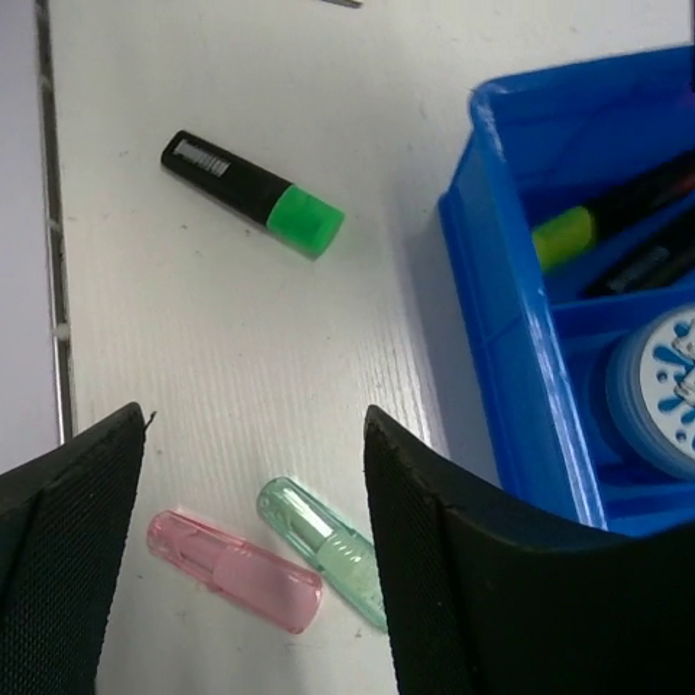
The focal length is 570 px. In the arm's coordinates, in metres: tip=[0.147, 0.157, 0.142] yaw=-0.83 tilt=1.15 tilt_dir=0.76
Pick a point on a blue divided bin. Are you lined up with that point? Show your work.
Blue divided bin: pixel (559, 133)
Going straight down, the gripper lands at: (278, 458)
Gap right in the picture ~ 0.128 m
Gap up in the picture ~ 0.139 m
Picture right, in the arm's axes = (cos(yaw), sin(yaw)) = (cos(-0.83), sin(-0.83)) = (0.675, -0.738)
Picture up, in the arm's axes = (-sin(yaw), cos(yaw)) = (0.738, 0.675)
Move = gap right * picture right + gap up * picture up = 0.128 * (0.675, -0.738) + 0.139 * (0.738, 0.675) = (0.189, -0.001) m
Goal = tip + move = (0.147, 0.157) + (0.189, -0.001) = (0.336, 0.156) m
Length of the move = sqrt(0.189**2 + (-0.001)**2) = 0.189 m
Lined up (within 0.02 m)? 0.189 >= 0.02, so no
